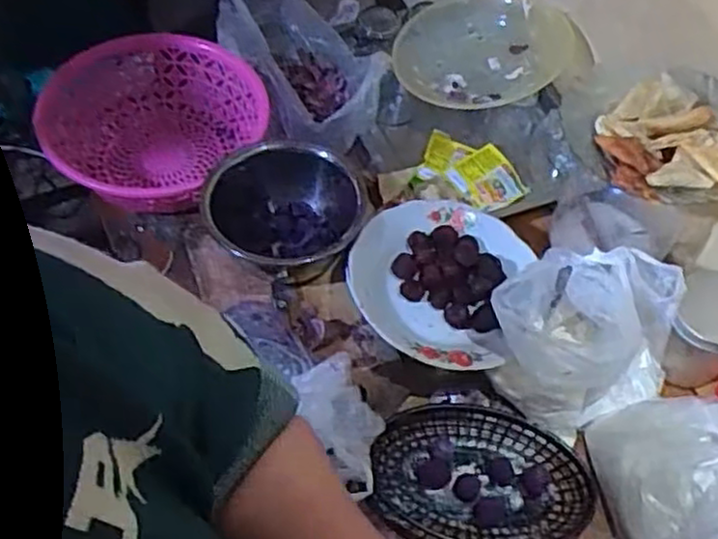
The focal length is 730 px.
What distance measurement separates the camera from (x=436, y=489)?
0.72m

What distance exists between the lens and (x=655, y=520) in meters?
0.65

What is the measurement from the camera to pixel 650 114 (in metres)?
0.71

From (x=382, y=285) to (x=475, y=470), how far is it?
0.703 feet

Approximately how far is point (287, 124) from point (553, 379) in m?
0.47

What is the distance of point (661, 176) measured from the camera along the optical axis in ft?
2.23

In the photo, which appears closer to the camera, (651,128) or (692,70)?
(651,128)

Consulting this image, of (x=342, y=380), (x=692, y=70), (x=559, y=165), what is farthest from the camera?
(x=559, y=165)

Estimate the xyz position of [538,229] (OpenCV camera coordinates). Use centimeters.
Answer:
(22.8, -5.1, 93.2)

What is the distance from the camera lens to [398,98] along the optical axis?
3.468 ft

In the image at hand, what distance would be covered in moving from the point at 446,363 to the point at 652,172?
26.5cm

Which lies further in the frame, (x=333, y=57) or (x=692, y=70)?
(x=333, y=57)

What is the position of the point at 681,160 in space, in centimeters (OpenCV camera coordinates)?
(30.3, -10.2, 68.8)

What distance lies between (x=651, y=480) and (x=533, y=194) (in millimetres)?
410

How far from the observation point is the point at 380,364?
2.549 ft

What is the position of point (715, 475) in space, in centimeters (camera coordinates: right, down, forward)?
(30.3, 17.5, 62.1)

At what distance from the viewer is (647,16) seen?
2.789 ft

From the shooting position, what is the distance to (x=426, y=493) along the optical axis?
722 mm

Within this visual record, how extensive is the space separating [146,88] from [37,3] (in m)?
0.58

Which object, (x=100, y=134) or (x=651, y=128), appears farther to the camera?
(x=100, y=134)

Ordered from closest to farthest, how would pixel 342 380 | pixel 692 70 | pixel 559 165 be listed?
1. pixel 342 380
2. pixel 692 70
3. pixel 559 165

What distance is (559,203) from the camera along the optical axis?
909 mm

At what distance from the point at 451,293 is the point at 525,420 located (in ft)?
0.50
